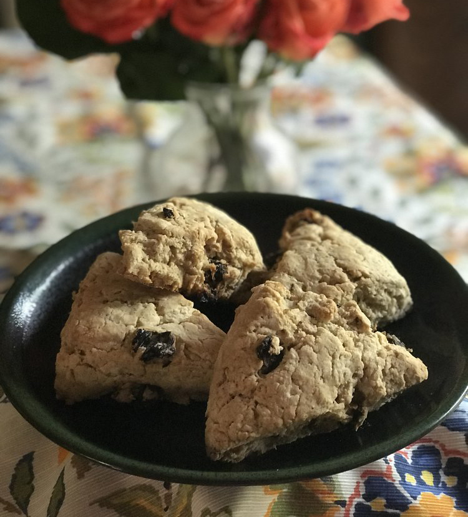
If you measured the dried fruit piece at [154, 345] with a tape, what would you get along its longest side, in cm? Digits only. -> 2.1
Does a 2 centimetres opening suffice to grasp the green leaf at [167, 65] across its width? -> No
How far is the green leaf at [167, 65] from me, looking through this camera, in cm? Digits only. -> 62.0
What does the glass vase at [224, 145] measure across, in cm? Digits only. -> 10.7
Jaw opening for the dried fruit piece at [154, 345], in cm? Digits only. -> 1.5
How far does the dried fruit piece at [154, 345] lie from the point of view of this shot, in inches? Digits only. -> 18.3
